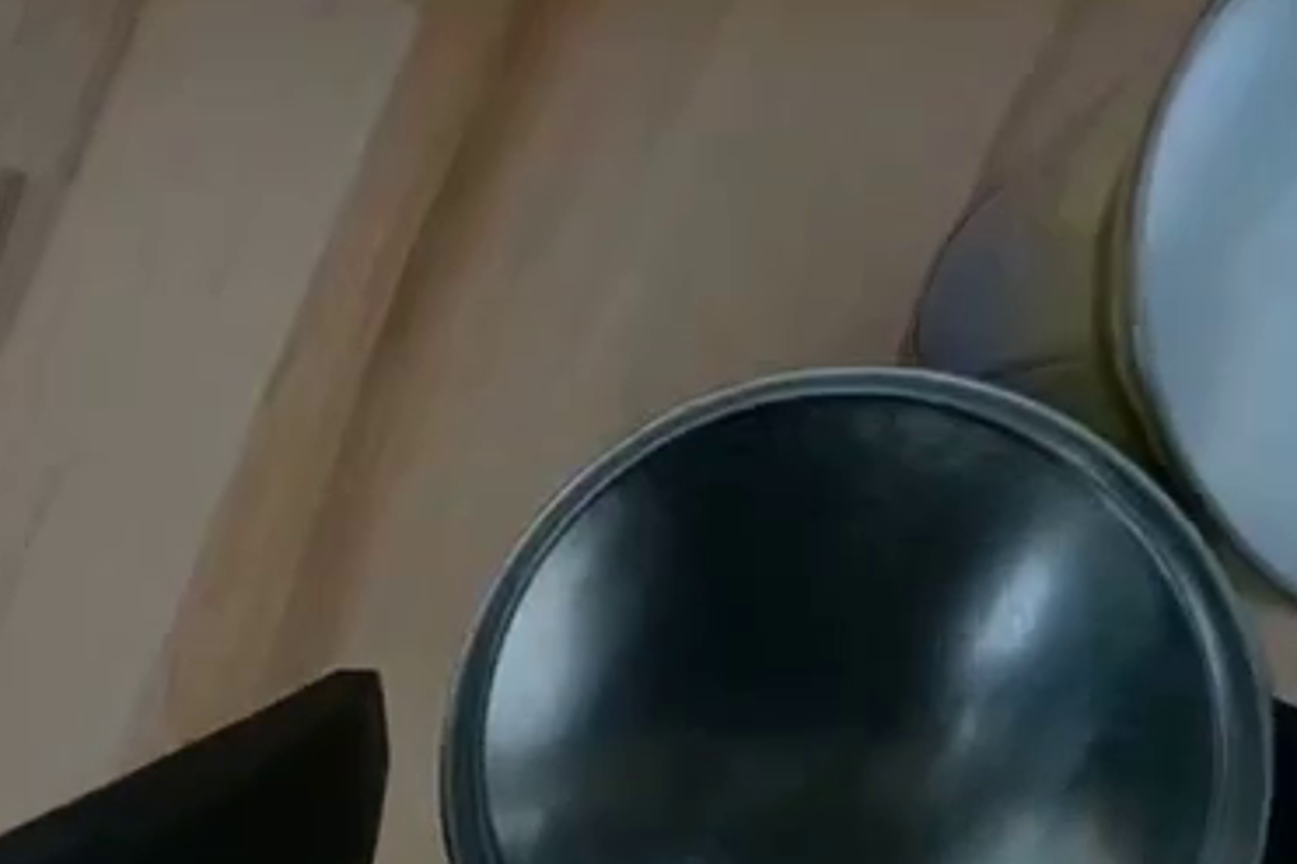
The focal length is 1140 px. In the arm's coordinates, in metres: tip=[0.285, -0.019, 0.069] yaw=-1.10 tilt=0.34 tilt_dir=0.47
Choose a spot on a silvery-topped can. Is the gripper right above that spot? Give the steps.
Silvery-topped can: pixel (858, 764)
Where the gripper would land: (811, 743)
Gap right in the image ≈ 0.001 m
Gap up in the image ≈ 0.003 m
Image right, in the arm's axes = (cos(yaw), sin(yaw)) = (cos(-1.10), sin(-1.10)) = (0.454, -0.891)
Image up, in the arm's axes = (-sin(yaw), cos(yaw)) = (0.891, 0.454)
Move = gap right * image right + gap up * image up = 0.001 * (0.454, -0.891) + 0.003 * (0.891, 0.454) = (0.003, 0.000) m
Target = tip + move = (0.285, -0.019) + (0.003, 0.000) = (0.288, -0.019) m
Length of the move = sqrt(0.003^2 + 0.000^2) = 0.003 m
Lined up (within 0.02 m)? 0.003 < 0.02, so yes
